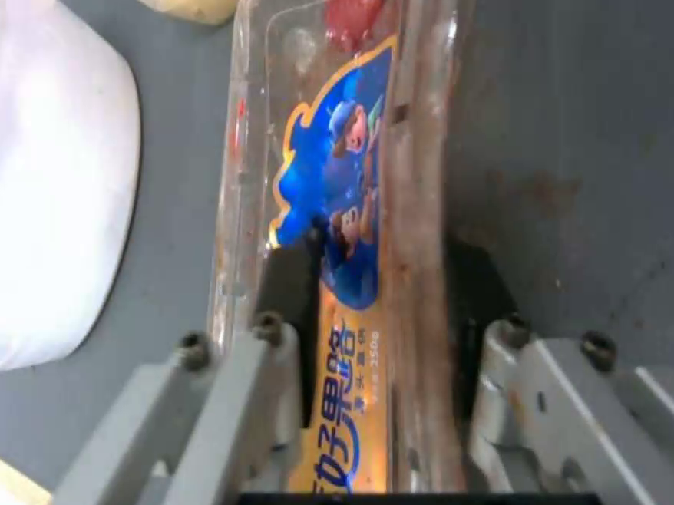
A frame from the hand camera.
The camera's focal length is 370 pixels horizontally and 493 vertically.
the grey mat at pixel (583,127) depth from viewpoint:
10 cm.
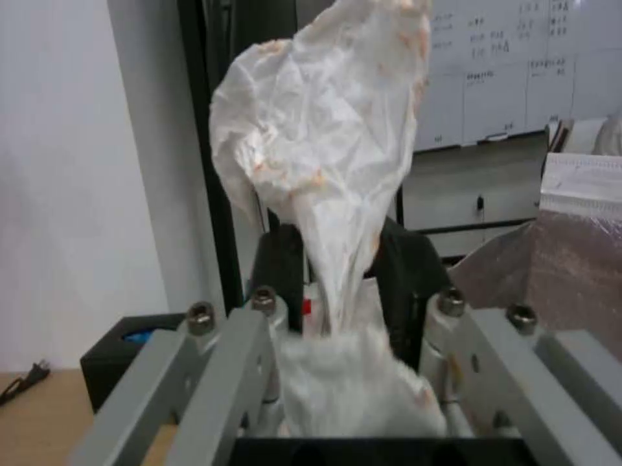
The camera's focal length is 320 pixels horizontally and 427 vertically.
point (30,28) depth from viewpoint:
56 cm.
